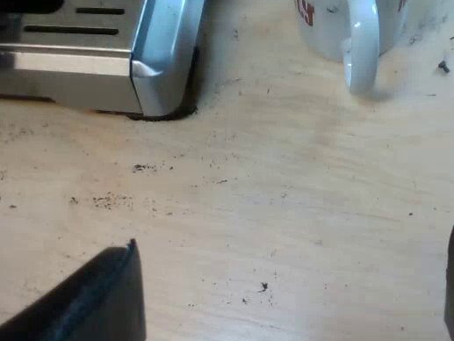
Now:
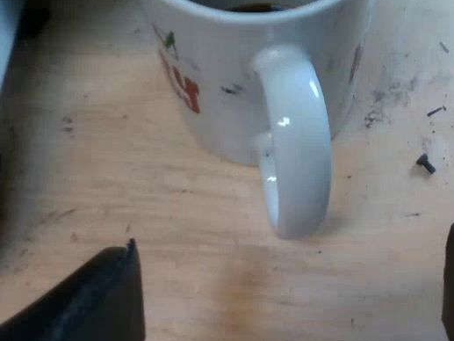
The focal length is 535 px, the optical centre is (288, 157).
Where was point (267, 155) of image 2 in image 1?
[348, 51]
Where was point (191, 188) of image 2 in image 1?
[303, 72]
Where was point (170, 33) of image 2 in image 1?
out of view
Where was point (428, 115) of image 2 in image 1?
[450, 39]
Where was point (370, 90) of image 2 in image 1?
[415, 22]
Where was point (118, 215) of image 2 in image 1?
[262, 84]
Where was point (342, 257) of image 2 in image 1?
[386, 114]
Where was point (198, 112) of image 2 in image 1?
[311, 25]
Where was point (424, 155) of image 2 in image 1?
[443, 61]
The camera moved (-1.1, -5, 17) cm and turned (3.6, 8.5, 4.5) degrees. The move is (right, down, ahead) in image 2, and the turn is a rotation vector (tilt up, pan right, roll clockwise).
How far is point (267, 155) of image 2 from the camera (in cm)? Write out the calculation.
In image 1: (348, 51)
Lens distortion: small
Without the rotation = (348, 51) rotated by (-3.6, -8.5, -4.5) degrees = (261, 85)
Disparity in y = 85 - 155 = -70 px
Pixels from centre = 85 - 157 = -72 px
Depth = (focal length · move down - pixels from centre · move ahead) / disparity = (535 · (-5) - (-72) · 17) / (-70) = (-2675 - (-1224)) / (-70) = -1451 / (-70) = 20.7 cm
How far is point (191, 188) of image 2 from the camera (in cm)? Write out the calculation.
In image 1: (303, 72)
Lens distortion: small
Without the rotation = (303, 72) rotated by (-3.6, -8.5, -4.5) degrees = (218, 108)
Disparity in y = 108 - 188 = -80 px
Pixels from centre = 108 - 157 = -49 px
Depth = (focal length · move down - pixels from centre · move ahead) / disparity = (535 · (-5) - (-49) · 17) / (-80) = (-2675 - (-833)) / (-80) = -1842 / (-80) = 23.0 cm
